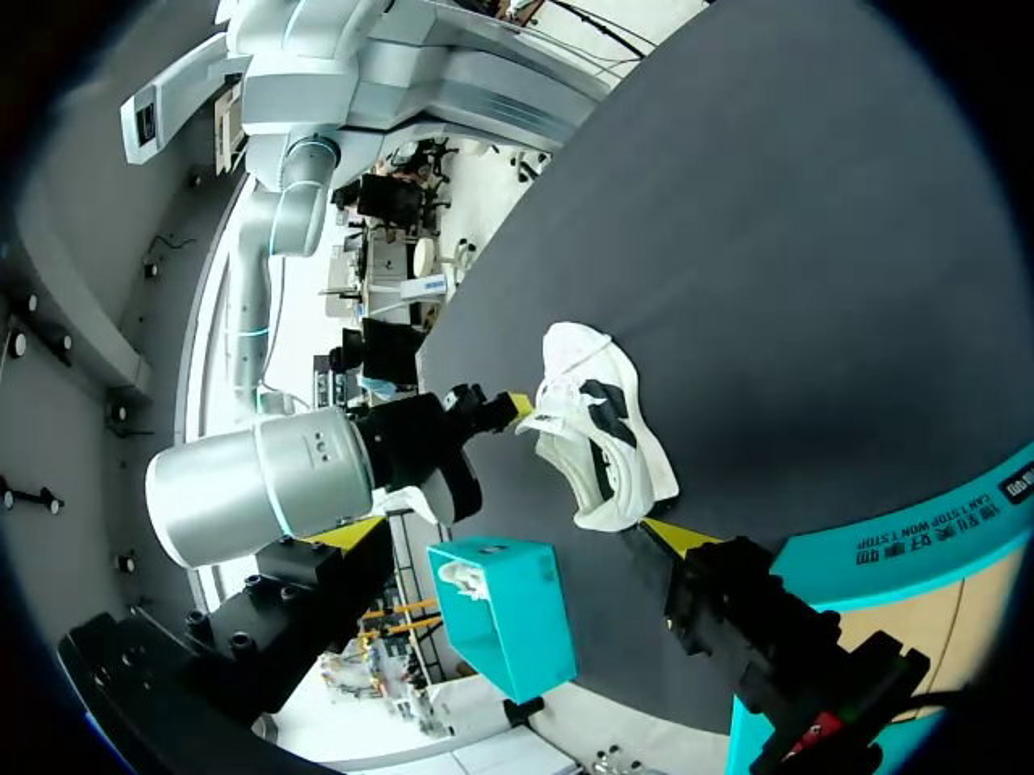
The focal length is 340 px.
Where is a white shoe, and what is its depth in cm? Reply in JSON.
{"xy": [598, 439], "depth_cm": 35.6}
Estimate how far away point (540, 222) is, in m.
0.56
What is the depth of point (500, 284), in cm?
69.3
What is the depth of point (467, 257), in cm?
266.3
